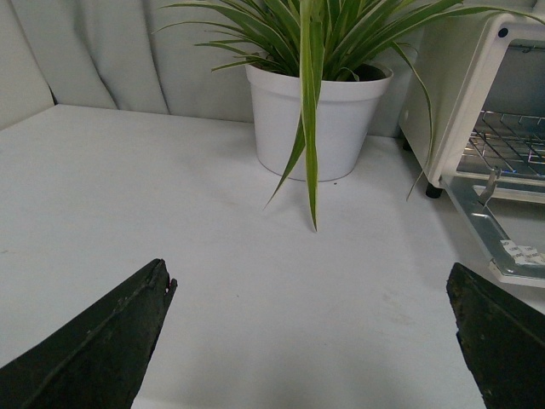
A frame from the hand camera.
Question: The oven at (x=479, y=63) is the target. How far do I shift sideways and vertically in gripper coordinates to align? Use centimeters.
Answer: 18.1cm right, then 3.1cm up.

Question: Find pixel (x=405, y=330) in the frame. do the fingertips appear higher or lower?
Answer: Higher.

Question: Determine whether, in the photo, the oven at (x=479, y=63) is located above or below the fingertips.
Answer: Above.

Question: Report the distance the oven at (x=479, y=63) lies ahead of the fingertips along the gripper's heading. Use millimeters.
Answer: 255mm.

